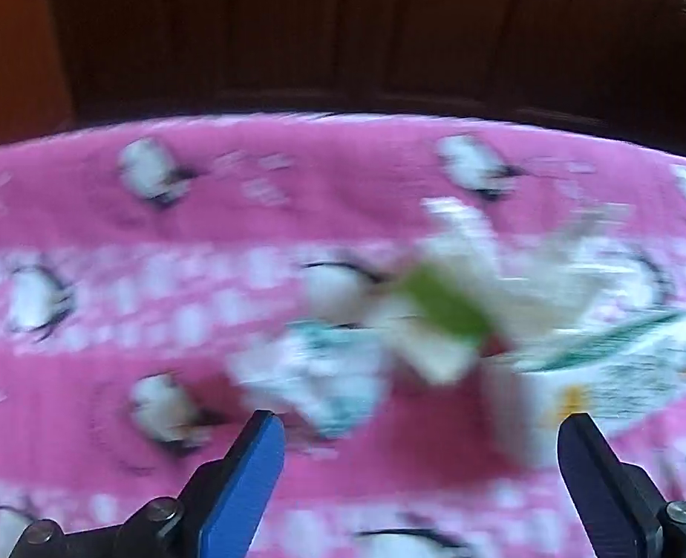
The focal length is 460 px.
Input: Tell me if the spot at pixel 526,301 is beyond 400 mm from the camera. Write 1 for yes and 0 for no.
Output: 0
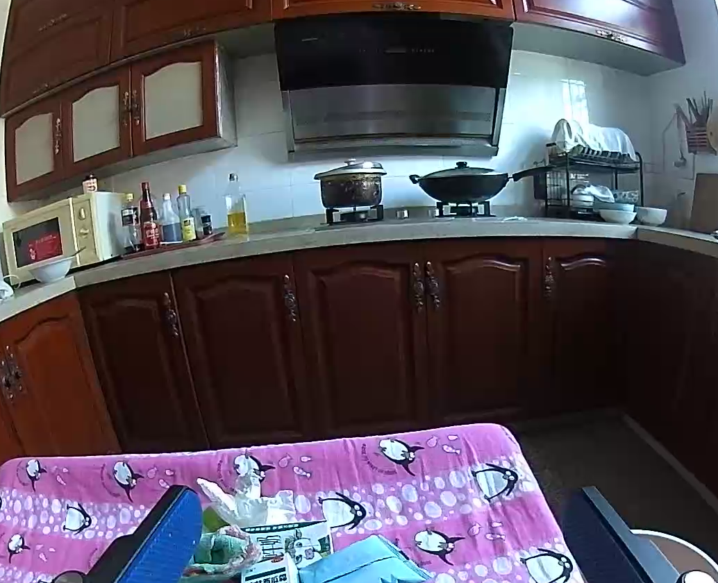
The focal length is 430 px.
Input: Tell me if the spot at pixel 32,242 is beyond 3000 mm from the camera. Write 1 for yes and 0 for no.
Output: 0
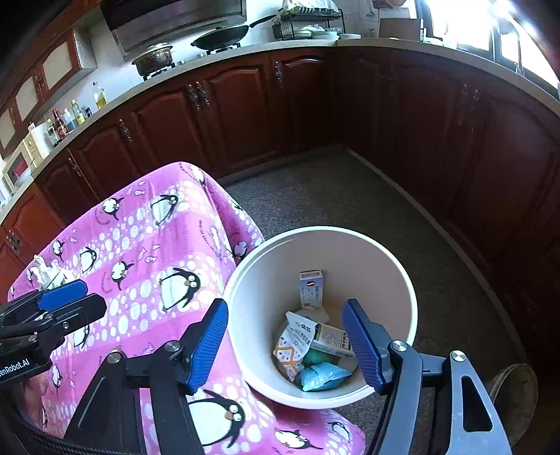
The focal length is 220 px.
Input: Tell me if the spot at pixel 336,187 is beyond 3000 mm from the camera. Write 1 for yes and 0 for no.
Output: 0
